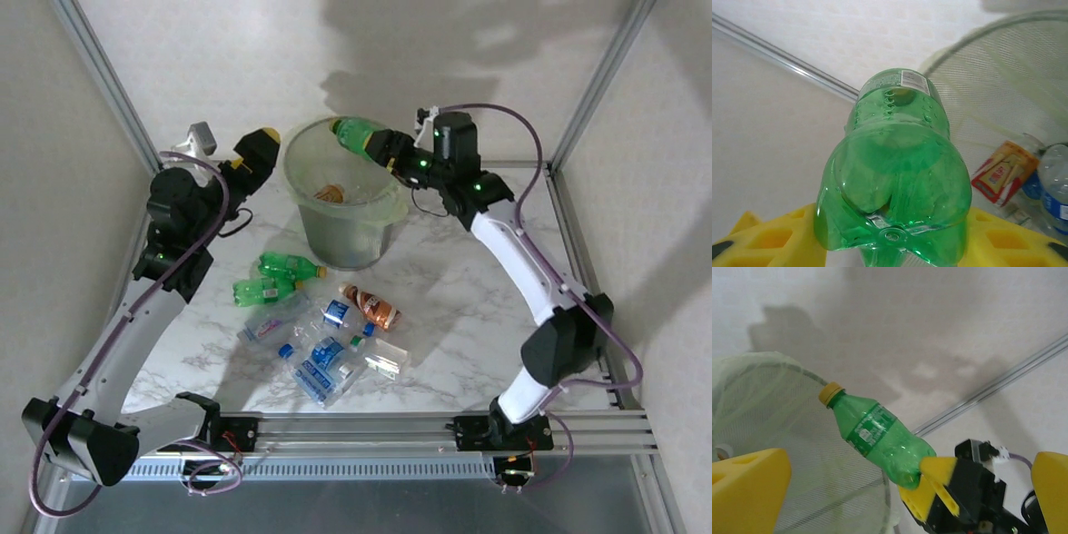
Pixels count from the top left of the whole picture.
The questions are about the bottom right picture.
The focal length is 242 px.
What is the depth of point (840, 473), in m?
0.415
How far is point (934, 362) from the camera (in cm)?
67.7
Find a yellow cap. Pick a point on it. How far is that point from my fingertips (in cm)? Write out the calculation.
Where the fingertips would meet: pixel (910, 462), depth ≈ 9.5 cm
Yellow cap: pixel (831, 393), depth ≈ 29.0 cm
Ahead = object depth - fingertip depth = 29.0 - 9.5 = 19.5 cm
Right of the fingertips ≈ -9.4 cm
Down from the fingertips ≈ -2.3 cm
Total distance = sqrt(ahead^2 + right^2 + down^2) = sqrt(19.5^2 + (-9.4)^2 + (-2.3)^2) = 21.8 cm
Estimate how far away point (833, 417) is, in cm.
41.6
